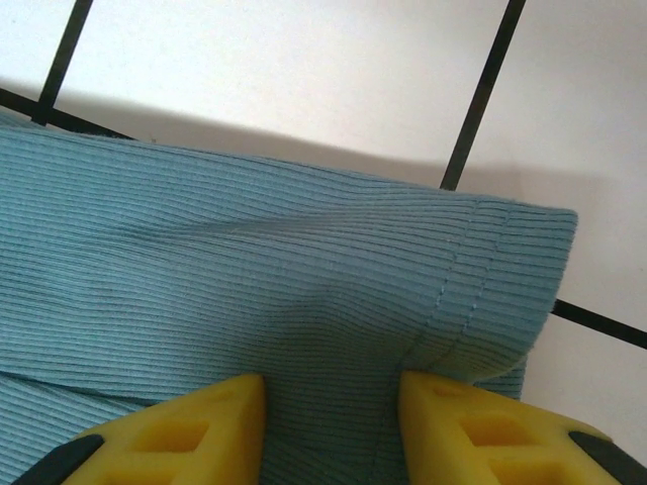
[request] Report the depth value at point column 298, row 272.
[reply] ~8.5 cm
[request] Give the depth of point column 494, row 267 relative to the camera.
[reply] ~7.8 cm
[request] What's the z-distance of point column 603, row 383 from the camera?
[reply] ~9.8 cm
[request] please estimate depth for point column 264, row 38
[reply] ~9.7 cm
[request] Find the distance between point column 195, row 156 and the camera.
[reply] ~8.8 cm
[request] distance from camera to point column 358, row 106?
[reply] ~9.7 cm
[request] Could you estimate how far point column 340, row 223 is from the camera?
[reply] ~8.6 cm
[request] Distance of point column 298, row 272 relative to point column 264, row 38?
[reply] ~5.9 cm
